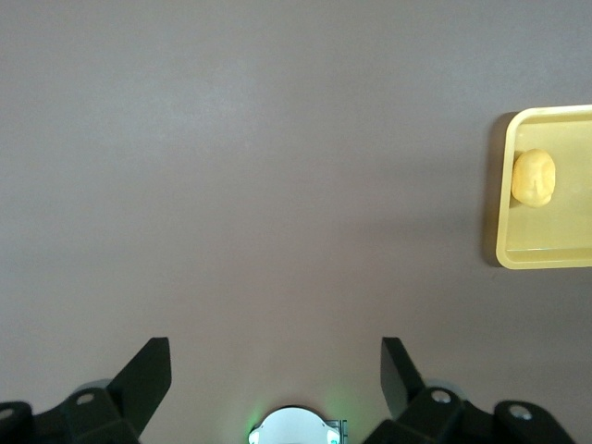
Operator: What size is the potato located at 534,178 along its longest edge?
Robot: Around 90 millimeters
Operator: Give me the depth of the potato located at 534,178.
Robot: Around 552 millimeters
